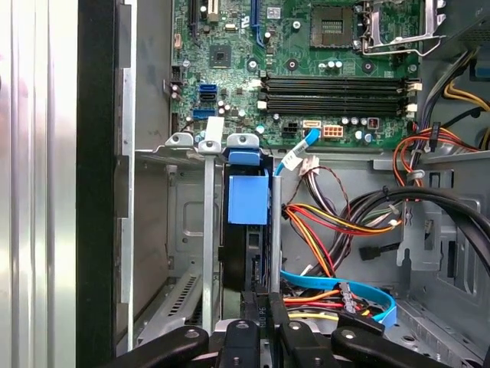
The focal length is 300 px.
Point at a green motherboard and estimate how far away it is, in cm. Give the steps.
Location: (256, 51)
Opposite edges: (172, 71), (416, 75)
Size in pixels = sqrt((416 - 172)^2 + (75 - 71)^2) = 244 px
Physical size: about 24.0 cm
Depth = focal length * physical size / size in pixels = 300 * 24.0 / 244 = 29.5 cm
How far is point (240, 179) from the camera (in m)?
0.162
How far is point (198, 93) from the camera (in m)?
0.300
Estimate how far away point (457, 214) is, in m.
0.220
